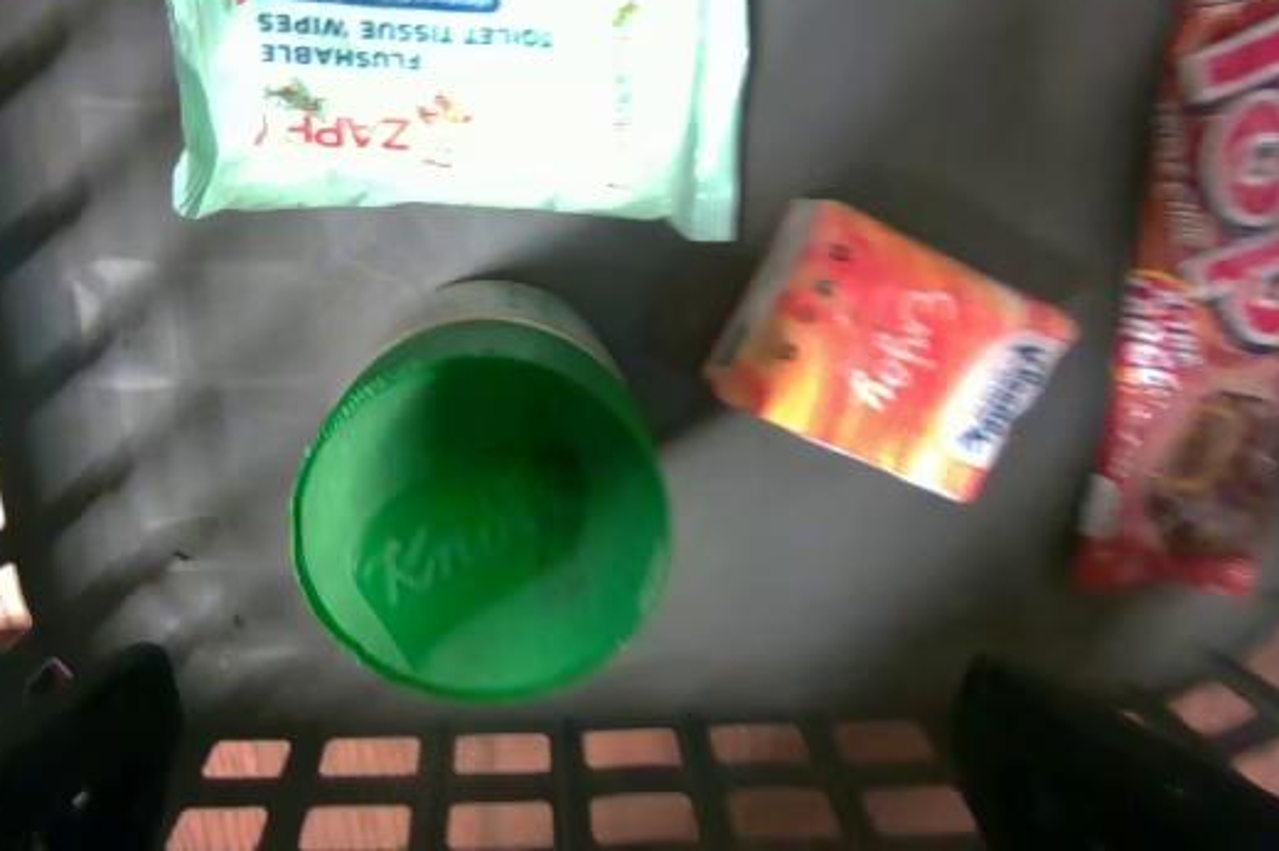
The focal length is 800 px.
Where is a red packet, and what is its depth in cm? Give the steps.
Pixel: (889, 355)
Edges: (751, 286), (1018, 418)
Size in pixels = sqrt((1018 - 751)^2 + (418 - 286)^2) = 298 px
Real size: about 7.3 cm
Distance = focal length * real size / size in pixels = 800 * 7.3 / 298 = 19.6 cm
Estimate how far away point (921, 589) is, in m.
0.240
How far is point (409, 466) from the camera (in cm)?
12.9
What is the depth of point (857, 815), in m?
0.206
